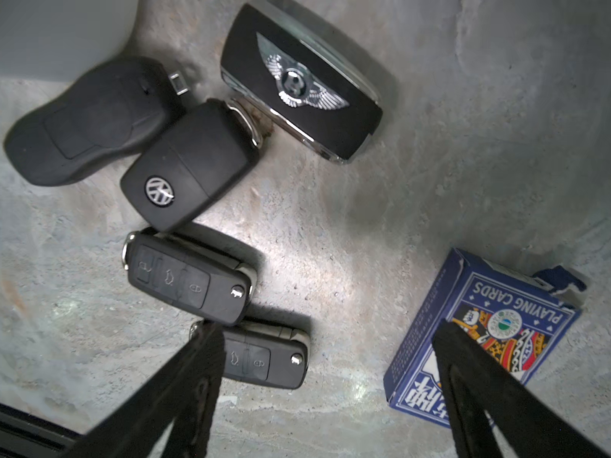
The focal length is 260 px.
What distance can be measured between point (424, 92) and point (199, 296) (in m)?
0.145

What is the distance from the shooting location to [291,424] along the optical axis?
0.557 ft

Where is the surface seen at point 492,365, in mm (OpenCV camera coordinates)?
(52, 36, 69)

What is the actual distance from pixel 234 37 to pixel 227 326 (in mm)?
128

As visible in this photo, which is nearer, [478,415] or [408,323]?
[478,415]

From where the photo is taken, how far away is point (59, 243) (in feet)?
0.509

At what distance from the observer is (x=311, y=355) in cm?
15.7

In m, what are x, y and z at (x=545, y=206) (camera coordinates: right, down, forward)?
(0.125, -0.011, 0.125)

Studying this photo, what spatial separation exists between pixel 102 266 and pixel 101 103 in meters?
0.085

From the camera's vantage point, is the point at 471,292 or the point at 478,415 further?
the point at 471,292

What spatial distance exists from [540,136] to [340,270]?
11.7cm

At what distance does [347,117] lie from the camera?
108mm

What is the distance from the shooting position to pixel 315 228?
0.139 meters

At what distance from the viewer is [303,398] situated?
0.165 m

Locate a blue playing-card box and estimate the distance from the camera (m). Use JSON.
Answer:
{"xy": [508, 317], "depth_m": 0.120}

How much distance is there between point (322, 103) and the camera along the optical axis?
108mm

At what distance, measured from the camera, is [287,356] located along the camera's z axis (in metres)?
0.143

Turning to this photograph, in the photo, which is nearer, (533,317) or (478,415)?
(478,415)
